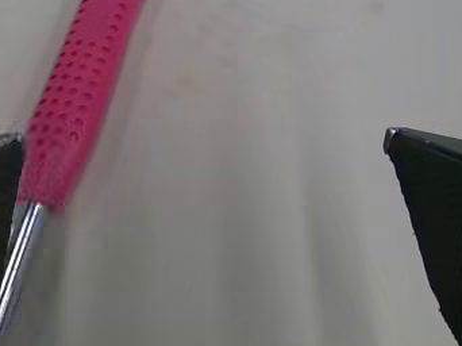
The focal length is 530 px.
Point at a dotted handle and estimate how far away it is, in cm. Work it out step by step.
Position in the image: (72, 104)
Edges: (56, 62), (113, 84)
Apparent span = sqrt((113 - 56)^2 + (84 - 62)^2) = 61 px
Physical span: about 2.0 cm
Distance = focal length * physical span / apparent span = 530 * 2.0 / 61 = 17.4 cm
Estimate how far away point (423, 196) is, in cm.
9.0
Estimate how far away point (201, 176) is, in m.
0.159
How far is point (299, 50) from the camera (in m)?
0.180
